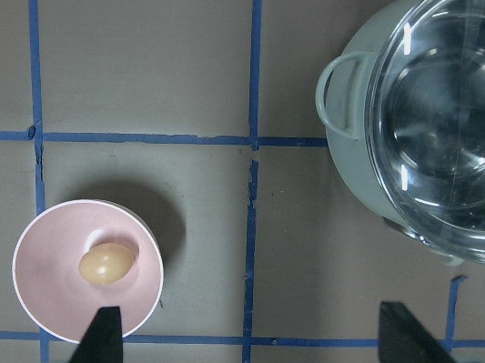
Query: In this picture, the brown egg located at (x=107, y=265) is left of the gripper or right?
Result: left
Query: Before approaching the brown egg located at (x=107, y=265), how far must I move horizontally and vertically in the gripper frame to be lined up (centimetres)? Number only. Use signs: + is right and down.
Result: (-12.7, 8.1)
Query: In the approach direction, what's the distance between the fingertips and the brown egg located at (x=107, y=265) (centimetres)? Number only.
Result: 27.7
